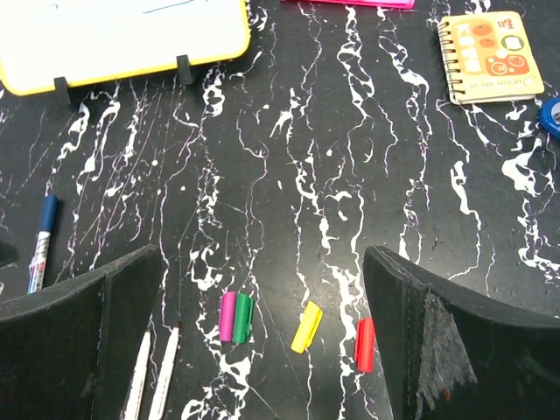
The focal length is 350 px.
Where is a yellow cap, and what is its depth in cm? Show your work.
Location: (313, 314)
Endpoints: (298, 352), (316, 305)
Size in pixels = √((316 − 298)² + (352 − 305)²) = 50 px
True size ≈ 4.0 cm
Depth = focal length × true size / size in pixels = 350 × 4.0 / 50 = 28.0 cm
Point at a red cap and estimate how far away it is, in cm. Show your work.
Location: (366, 332)
Endpoints: (362, 371), (366, 318)
Size in pixels = √((366 − 362)² + (371 − 318)²) = 53 px
True size ≈ 4.0 cm
Depth = focal length × true size / size in pixels = 350 × 4.0 / 53 = 26.4 cm
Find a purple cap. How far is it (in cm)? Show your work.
Location: (230, 297)
Endpoints: (224, 341), (229, 292)
Size in pixels = √((229 − 224)² + (341 − 292)²) = 49 px
True size ≈ 4.1 cm
Depth = focal length × true size / size in pixels = 350 × 4.1 / 49 = 29.3 cm
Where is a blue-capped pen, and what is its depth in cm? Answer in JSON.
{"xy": [38, 264], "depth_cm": 34.6}
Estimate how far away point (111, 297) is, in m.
0.101
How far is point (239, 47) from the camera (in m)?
0.370
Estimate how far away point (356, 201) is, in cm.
32.5
